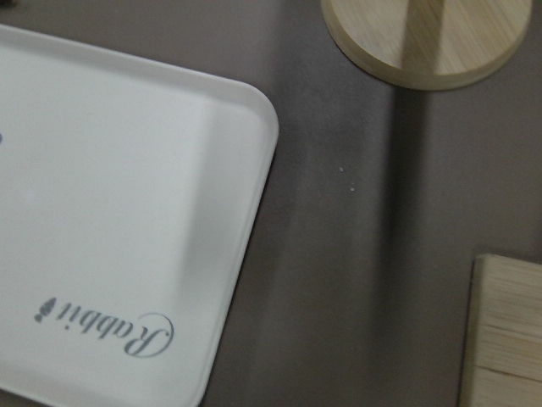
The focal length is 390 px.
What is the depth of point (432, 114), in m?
0.269
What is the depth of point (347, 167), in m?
0.262
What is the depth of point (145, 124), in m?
0.277
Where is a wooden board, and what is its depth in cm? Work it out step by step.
Position in the image: (418, 44)
Edge pixels: (338, 44), (518, 44)
Size in the image = 518 - 338 = 180 px
Actual size ≈ 12.4 cm
Distance = focal length * actual size / size in the image = 390 * 12.4 / 180 = 26.9 cm
